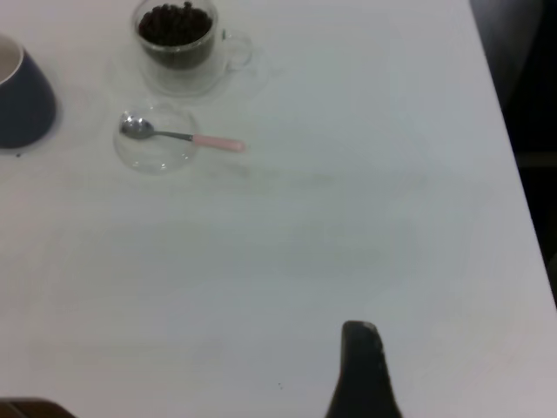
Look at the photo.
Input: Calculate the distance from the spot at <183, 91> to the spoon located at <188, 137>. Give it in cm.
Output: Somewhere around 6.2 centimeters.
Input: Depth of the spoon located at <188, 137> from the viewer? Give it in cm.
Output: About 55.8 centimeters.
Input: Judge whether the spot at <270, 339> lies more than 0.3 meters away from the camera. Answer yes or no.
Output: yes
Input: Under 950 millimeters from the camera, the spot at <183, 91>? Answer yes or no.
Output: yes
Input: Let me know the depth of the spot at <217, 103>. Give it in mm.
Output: That's 581 millimeters.
